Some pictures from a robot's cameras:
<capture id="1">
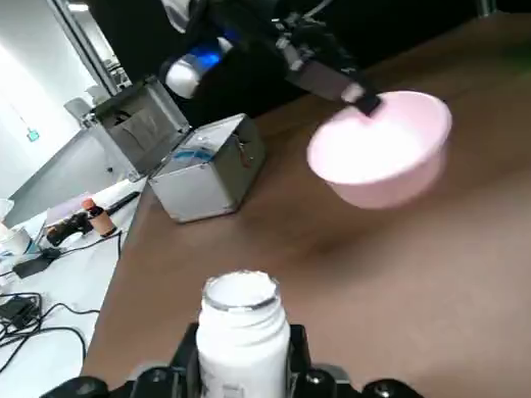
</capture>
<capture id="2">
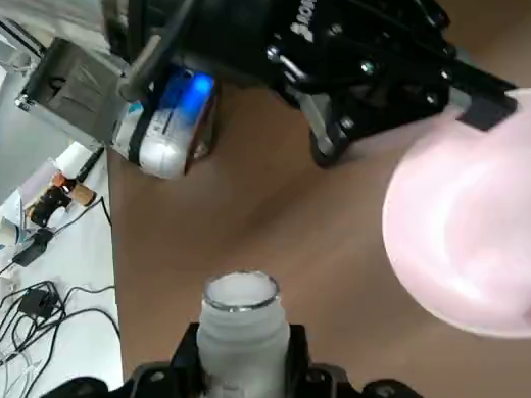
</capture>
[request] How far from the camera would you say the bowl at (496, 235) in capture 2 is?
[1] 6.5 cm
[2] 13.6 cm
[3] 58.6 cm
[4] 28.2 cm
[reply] 4
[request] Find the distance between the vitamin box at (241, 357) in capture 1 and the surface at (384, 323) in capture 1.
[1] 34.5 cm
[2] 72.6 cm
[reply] 1
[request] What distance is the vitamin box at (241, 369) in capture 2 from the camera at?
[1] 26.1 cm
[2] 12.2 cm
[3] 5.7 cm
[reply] 2
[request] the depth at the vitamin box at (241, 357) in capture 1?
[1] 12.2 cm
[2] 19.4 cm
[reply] 1
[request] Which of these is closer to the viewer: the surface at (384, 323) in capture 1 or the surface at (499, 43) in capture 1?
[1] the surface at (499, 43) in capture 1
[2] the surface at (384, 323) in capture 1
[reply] 2
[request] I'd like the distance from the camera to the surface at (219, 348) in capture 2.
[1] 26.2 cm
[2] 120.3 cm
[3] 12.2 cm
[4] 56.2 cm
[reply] 3
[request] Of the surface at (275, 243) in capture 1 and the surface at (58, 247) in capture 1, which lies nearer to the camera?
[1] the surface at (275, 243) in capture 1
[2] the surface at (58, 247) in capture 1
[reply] 1
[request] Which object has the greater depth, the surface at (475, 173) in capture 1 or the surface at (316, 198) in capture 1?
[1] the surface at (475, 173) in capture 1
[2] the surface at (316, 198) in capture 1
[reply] 2
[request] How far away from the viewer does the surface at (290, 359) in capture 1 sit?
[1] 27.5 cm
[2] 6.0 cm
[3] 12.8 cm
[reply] 3
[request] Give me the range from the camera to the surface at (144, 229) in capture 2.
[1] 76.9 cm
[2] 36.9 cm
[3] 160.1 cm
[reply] 1
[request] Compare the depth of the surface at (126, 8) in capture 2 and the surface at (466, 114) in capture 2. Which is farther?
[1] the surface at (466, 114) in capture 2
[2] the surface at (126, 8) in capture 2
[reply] 1
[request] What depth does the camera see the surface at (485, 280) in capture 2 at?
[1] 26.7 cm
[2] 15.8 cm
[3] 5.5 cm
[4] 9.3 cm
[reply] 1
